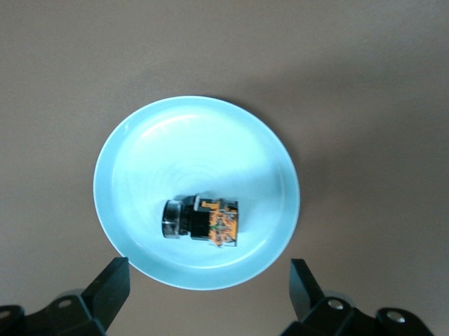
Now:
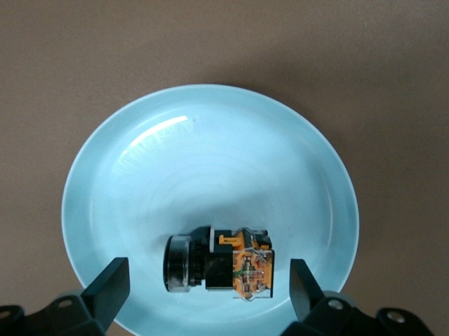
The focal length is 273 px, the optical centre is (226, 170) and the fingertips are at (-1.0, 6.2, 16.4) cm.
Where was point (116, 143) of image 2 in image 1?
[133, 134]
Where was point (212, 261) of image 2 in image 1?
[195, 217]
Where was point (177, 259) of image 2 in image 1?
[172, 215]
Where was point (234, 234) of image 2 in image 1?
[214, 202]
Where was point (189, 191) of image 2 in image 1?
[183, 169]
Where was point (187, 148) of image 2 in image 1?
[183, 138]
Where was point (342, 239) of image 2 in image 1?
[289, 208]
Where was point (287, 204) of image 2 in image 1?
[253, 182]
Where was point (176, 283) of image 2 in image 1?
[170, 230]
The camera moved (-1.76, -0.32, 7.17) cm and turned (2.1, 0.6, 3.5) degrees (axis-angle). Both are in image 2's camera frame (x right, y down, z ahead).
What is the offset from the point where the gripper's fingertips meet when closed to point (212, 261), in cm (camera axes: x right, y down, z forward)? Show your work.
Match in image 1: (195, 217)
Lens distortion: small
Corrected for the turn = (195, 217) rotated by (-2.1, -0.6, -3.5) degrees = (195, 229)
Shift in y = 229 − 261 = -32 px
Pixels from centre = 229 − 170 = 59 px
Depth = (focal length × move down − pixels from centre × move ahead) ÷ shift = (273 × (-0.32) − 59 × 7.17) ÷ (-32) = (-87.36 − 423.03) ÷ (-32) = -510.39 ÷ (-32) = 15.9 cm
Right of the camera = (x − centre x) × depth ÷ focal length = (212 − 226) × 15.9 ÷ 273 = -0.8 cm
Down from the camera = (y − centre y) × depth ÷ focal length = (261 − 170) × 15.9 ÷ 273 = 5.3 cm
From the fingertips = (right, down, depth) − fingertips = (-0.8, 5.3, 15.9) − (-1.0, 6.2, 16.4) = (0.2, -0.9, -0.5) cm
Between the fingers? yes
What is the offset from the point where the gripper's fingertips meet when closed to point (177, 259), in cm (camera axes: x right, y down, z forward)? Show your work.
Match in image 1: (172, 215)
Lens distortion: small
Corrected for the turn = (172, 215) rotated by (-2.1, -0.6, -3.5) degrees = (172, 229)
Shift in y = 229 − 259 = -30 px
Pixels from centre = 229 − 170 = 59 px
Depth = (focal length × move down − pixels from centre × move ahead) ÷ shift = (273 × (-0.32) − 59 × 7.17) ÷ (-30) = (-87.36 − 423.03) ÷ (-30) = -510.39 ÷ (-30) = 17.0 cm
Right of the camera = (x − centre x) × depth ÷ focal length = (177 − 226) × 17.0 ÷ 273 = -3.1 cm
Down from the camera = (y − centre y) × depth ÷ focal length = (259 − 170) × 17.0 ÷ 273 = 5.5 cm
From the fingertips = (right, down, depth) − fingertips = (-3.1, 5.5, 17.0) − (-1.0, 6.2, 16.4) = (-2.1, -0.7, 0.6) cm
Between the fingers? maybe
